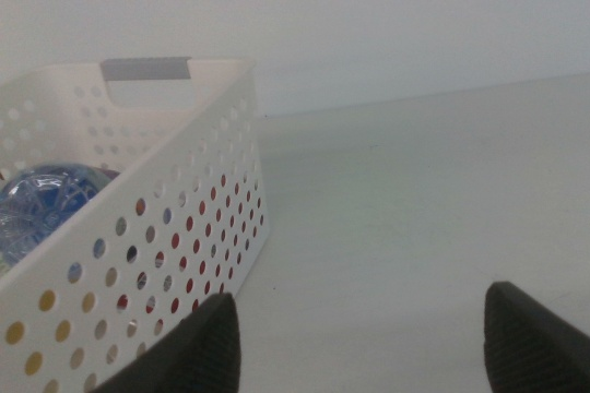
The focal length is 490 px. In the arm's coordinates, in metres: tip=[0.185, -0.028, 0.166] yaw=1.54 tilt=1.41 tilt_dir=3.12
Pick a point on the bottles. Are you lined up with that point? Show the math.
Bottles: at (49, 207)
Going straight down, the gripper lands: below the image
Error right in the image: about -0.181 m
Error up in the image: about 0.160 m
Image right, in the arm's axes = (cos(yaw), sin(yaw)) = (cos(1.54), sin(1.54)) = (0.031, 1.000)
Image up, in the arm's axes = (-sin(yaw), cos(yaw)) = (-1.000, 0.031)
Move = error right * image right + error up * image up = -0.181 * (0.031, 1.000) + 0.160 * (-1.000, 0.031) = (-0.166, -0.176) m
Goal = tip + move = (0.185, -0.028) + (-0.166, -0.176) = (0.019, -0.204) m
Length of the move = sqrt((-0.166)^2 + (-0.176)^2) = 0.242 m
Lined up (within 0.02 m)? 0.242 >= 0.02, so no
